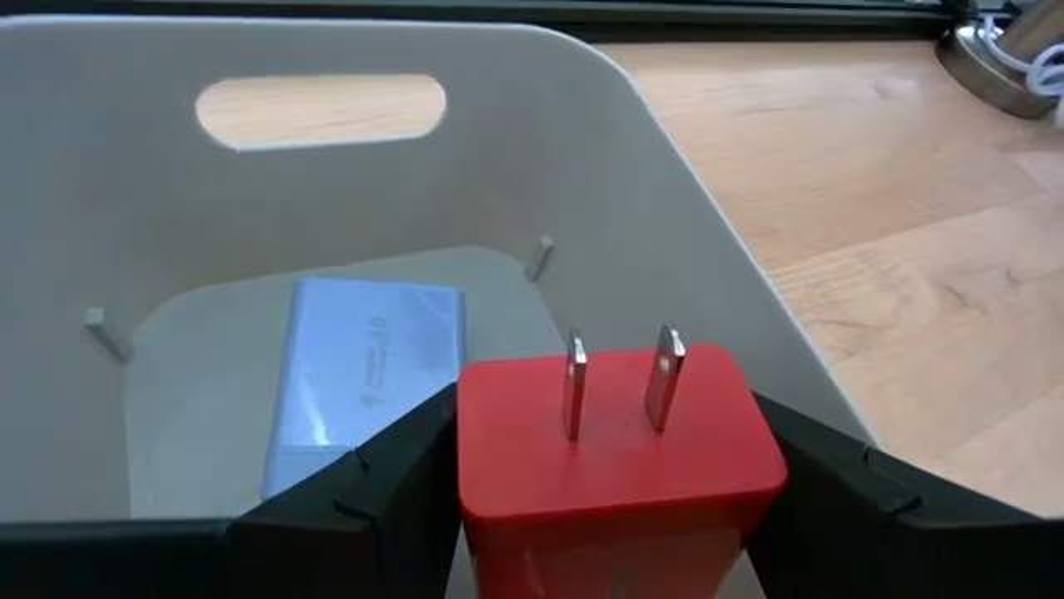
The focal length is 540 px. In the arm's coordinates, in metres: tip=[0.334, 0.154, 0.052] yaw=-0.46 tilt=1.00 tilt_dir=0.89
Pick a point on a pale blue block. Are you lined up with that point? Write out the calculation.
Pale blue block: pixel (361, 375)
Where the gripper would land if lowered vertically: (586, 399)
Error right in the picture: about -0.045 m
Error up in the picture: about 0.014 m
Picture right, in the arm's axes = (cos(yaw), sin(yaw)) = (cos(-0.46), sin(-0.46)) = (0.896, -0.444)
Picture up, in the arm's axes = (-sin(yaw), cos(yaw)) = (0.444, 0.896)
Move = error right * picture right + error up * picture up = -0.045 * (0.896, -0.444) + 0.014 * (0.444, 0.896) = (-0.034, 0.033) m
Goal = tip + move = (0.334, 0.154) + (-0.034, 0.033) = (0.300, 0.187) m
Length of the move = sqrt((-0.034)^2 + 0.033^2) = 0.047 m
Lined up (within 0.02 m)? 0.047 >= 0.02, so no
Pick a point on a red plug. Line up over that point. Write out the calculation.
Red plug: pixel (615, 458)
Where the gripper would land if lowered vertically: (586, 399)
Error right in the picture: about -0.008 m, ignoring height (the point only appears right of the landing spot because of the viewpoint)
Error up in the picture: about -0.022 m
Picture right, in the arm's axes = (cos(yaw), sin(yaw)) = (cos(-0.46), sin(-0.46)) = (0.896, -0.444)
Picture up, in the arm's axes = (-sin(yaw), cos(yaw)) = (0.444, 0.896)
Move = error right * picture right + error up * picture up = -0.008 * (0.896, -0.444) + (-0.022) * (0.444, 0.896) = (-0.017, -0.016) m
Goal = tip + move = (0.334, 0.154) + (-0.017, -0.016) = (0.317, 0.138) m
Length of the move = sqrt((-0.017)^2 + (-0.016)^2) = 0.023 m
Lined up before the move (within 0.02 m)? 0.023 >= 0.02, so no
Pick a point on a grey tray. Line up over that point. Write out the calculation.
Grey tray: pixel (667, 198)
Where the gripper would land if lowered vertically: (586, 399)
Error right in the picture: about 0.019 m
Error up in the picture: about 0.052 m
Picture right, in the arm's axes = (cos(yaw), sin(yaw)) = (cos(-0.46), sin(-0.46)) = (0.896, -0.444)
Picture up, in the arm's axes = (-sin(yaw), cos(yaw)) = (0.444, 0.896)
Move = error right * picture right + error up * picture up = 0.019 * (0.896, -0.444) + 0.052 * (0.444, 0.896) = (0.040, 0.038) m
Goal = tip + move = (0.334, 0.154) + (0.040, 0.038) = (0.374, 0.192) m
Length of the move = sqrt(0.040^2 + 0.038^2) = 0.055 m
Lined up before the move (within 0.02 m)? 0.055 >= 0.02, so no
